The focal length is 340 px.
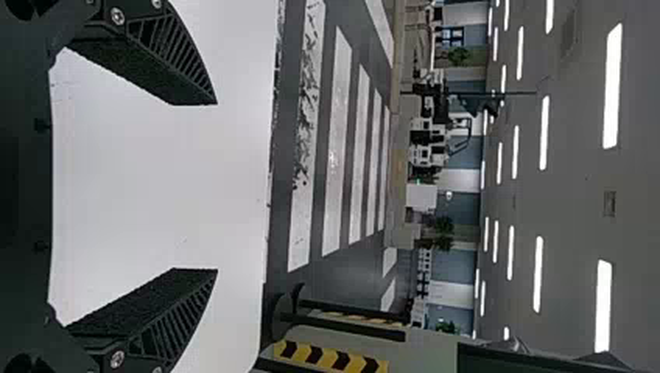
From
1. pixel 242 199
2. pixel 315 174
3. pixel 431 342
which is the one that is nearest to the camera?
pixel 242 199

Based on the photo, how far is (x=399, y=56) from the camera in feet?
21.590

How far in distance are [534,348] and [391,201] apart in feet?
11.455

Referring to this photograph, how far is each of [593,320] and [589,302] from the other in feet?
0.694

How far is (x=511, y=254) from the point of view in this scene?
7821 millimetres

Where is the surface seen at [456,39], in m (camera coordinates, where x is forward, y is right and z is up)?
(12.983, 4.689, 5.630)

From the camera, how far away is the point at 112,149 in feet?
1.153

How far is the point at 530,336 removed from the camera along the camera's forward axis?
5939mm

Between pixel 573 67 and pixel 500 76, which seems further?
pixel 500 76

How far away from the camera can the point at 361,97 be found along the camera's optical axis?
4.371m

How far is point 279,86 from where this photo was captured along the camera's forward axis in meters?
2.249

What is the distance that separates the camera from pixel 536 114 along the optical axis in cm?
639.1

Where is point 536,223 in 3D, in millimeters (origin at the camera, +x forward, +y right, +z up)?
(6007, 3591, -681)

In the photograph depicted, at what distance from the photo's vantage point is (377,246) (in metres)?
5.880

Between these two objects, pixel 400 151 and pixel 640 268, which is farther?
pixel 400 151

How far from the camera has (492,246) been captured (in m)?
10.645

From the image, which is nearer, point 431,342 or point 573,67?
point 431,342

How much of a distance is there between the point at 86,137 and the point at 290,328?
256.7cm

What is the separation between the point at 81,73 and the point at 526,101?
8.247 metres

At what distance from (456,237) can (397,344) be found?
11514 millimetres

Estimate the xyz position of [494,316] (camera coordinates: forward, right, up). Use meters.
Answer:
(9.376, 4.433, -3.673)

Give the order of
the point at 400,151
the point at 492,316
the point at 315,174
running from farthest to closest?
the point at 492,316 → the point at 400,151 → the point at 315,174

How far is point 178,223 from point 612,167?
4.230 m
